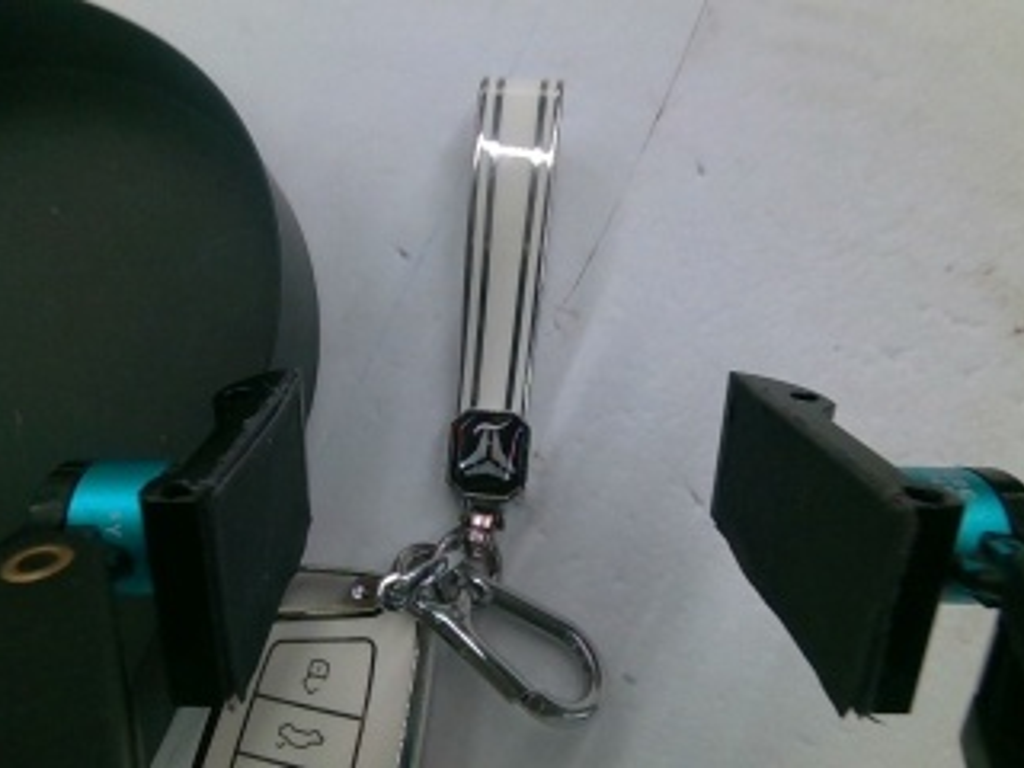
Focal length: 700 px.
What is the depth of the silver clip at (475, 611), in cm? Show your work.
True size ~ 4.8 cm
Edges: (400, 555), (598, 702)
Size in pixels = sqrt((598 - 400)**2 + (702 - 555)**2) = 247 px
Depth = focal length * true size / size in pixels = 700 * 4.8 / 247 = 13.6 cm
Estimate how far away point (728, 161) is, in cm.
16.0
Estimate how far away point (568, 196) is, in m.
0.162
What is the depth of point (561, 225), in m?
0.160
